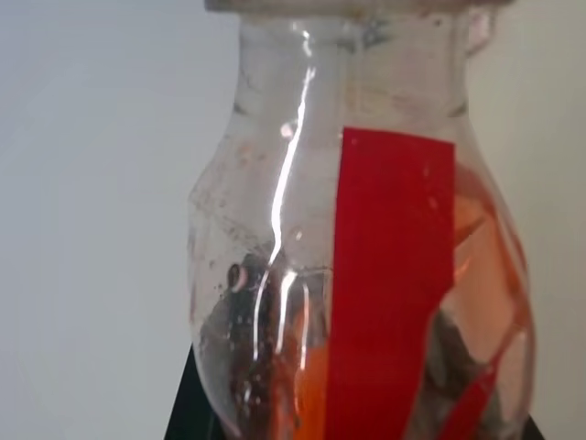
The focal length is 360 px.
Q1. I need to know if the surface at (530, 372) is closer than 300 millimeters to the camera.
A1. yep

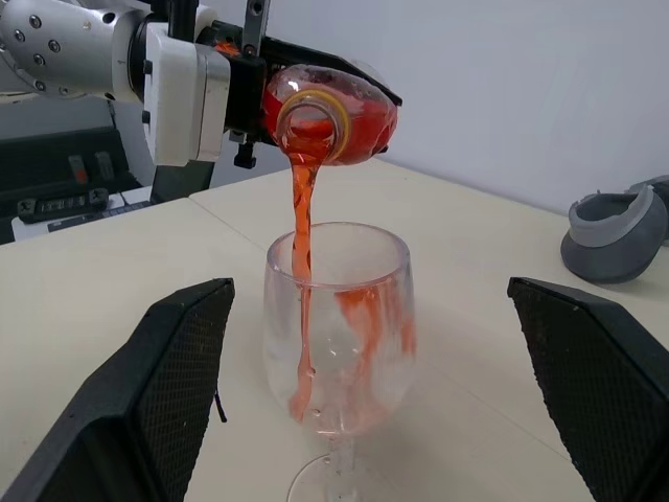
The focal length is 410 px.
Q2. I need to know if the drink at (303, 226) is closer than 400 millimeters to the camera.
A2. yep

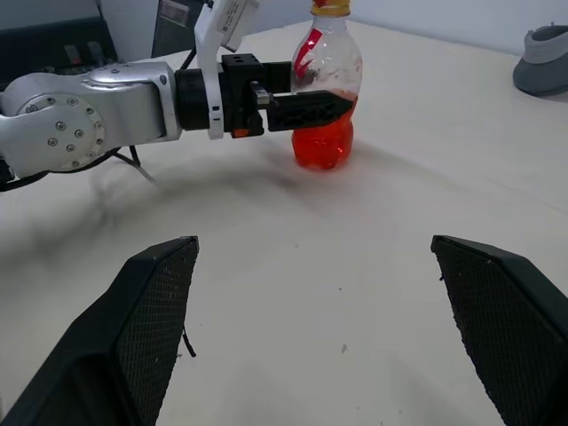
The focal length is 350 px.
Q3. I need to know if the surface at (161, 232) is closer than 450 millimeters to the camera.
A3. yep

